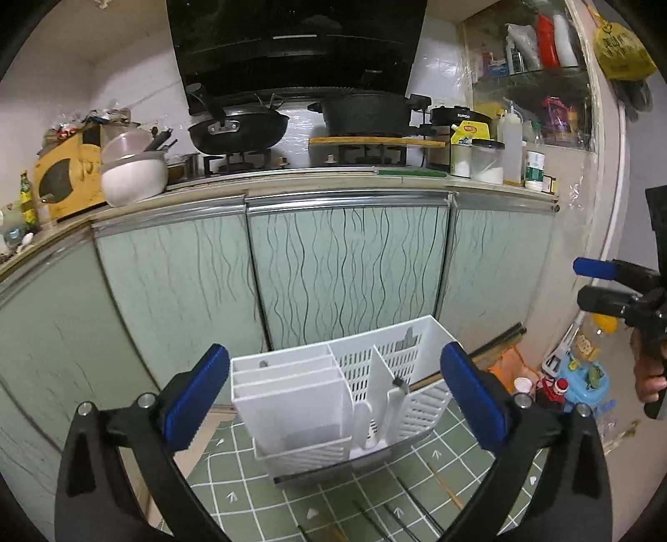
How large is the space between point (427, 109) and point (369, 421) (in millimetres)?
1180

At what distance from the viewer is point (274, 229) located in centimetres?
51.7

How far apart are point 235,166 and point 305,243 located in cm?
40.7

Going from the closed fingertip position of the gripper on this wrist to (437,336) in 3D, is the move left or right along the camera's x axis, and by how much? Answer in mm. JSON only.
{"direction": "right", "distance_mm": 128}

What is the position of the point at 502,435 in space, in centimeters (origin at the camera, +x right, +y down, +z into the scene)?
(5.2, 4.8, 5.4)

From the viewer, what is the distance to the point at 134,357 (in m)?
0.59

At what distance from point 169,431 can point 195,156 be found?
1.01m

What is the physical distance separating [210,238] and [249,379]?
384 millimetres

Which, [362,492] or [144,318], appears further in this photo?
[144,318]

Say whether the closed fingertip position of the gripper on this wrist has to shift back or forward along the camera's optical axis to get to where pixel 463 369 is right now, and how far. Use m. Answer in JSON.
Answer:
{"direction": "back", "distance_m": 0.043}

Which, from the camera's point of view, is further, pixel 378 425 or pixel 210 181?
pixel 210 181

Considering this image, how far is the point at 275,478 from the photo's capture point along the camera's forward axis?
0.772 feet

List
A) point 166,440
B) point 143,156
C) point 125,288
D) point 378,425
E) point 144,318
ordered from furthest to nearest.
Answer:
point 144,318 → point 125,288 → point 143,156 → point 378,425 → point 166,440

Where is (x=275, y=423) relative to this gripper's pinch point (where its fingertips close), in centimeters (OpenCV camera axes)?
(-5.6, 10.9, 8.6)

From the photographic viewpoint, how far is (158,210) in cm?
45.5

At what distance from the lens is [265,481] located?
0.26 m

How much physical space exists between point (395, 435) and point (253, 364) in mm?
192

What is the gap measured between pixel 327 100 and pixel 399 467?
0.91 m

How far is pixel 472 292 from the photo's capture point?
24.93 inches

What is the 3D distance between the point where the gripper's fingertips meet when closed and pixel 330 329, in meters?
0.53

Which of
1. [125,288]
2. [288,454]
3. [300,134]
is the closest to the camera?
[288,454]

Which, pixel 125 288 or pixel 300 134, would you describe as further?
pixel 300 134

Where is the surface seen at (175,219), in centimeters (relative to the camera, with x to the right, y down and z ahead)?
(-34.4, -12.3, 47.2)

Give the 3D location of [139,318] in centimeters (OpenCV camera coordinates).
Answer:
(-54.6, 11.8, 56.2)

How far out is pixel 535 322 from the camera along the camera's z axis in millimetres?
703

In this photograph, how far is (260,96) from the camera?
80.9cm

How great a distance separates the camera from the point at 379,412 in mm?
241
